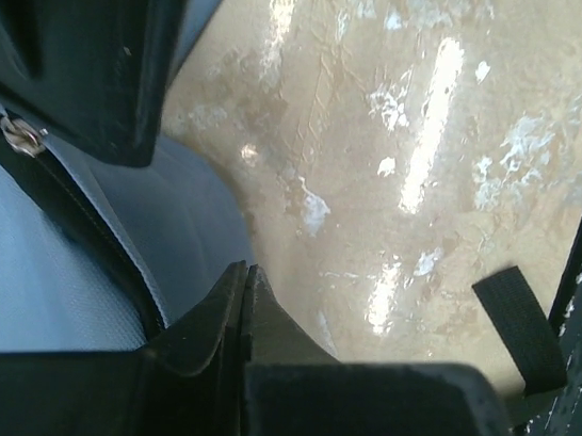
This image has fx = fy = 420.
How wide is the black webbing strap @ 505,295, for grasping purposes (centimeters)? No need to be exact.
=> 3 cm
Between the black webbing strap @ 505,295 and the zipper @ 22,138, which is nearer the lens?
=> The zipper
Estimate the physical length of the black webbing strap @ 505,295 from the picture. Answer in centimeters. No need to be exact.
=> 7 cm
